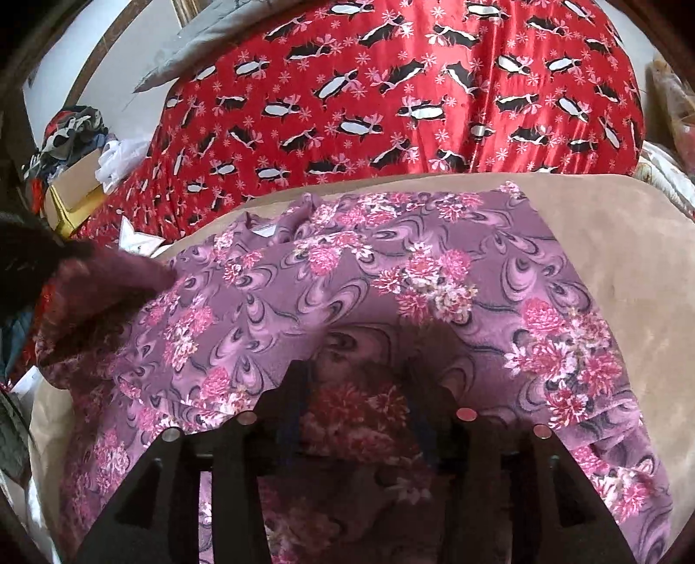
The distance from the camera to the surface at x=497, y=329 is 11.1 cm.
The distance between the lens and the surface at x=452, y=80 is 21.1 cm.
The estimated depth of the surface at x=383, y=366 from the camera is 11.6 cm.
